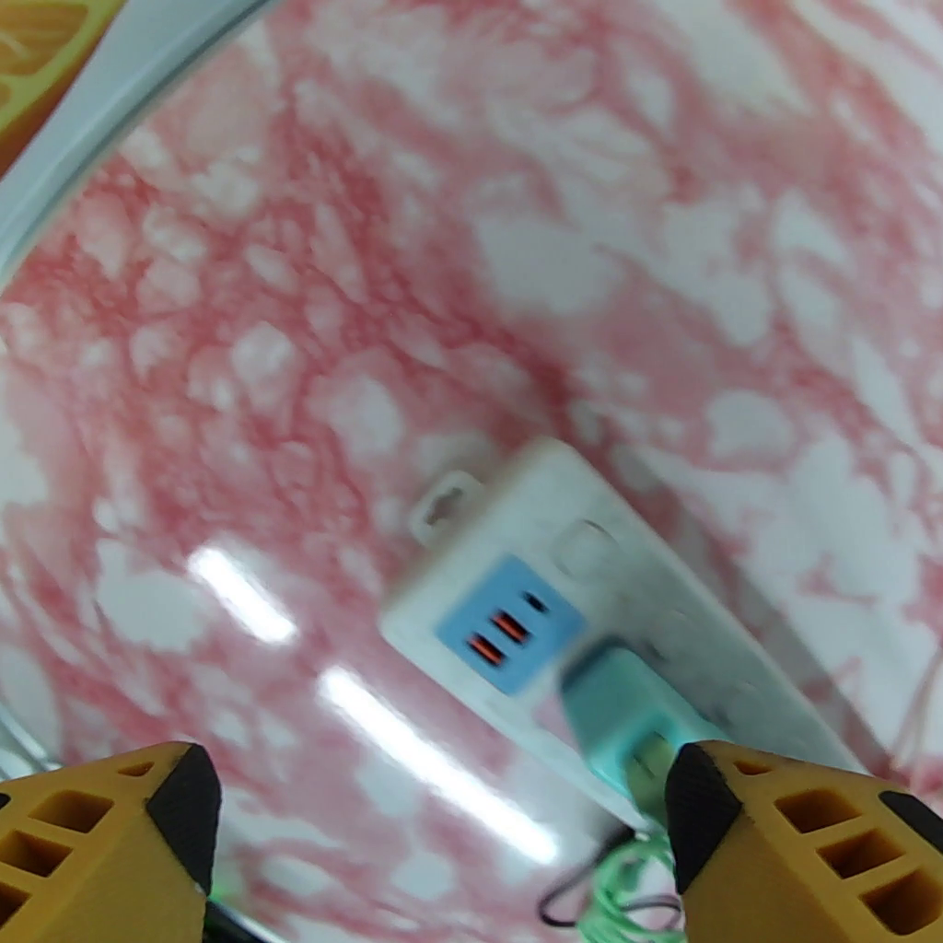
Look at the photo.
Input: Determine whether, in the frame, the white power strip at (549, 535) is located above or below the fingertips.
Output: above
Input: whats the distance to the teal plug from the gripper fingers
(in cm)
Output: 7.3 cm
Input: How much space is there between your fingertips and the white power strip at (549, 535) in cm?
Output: 9.5 cm
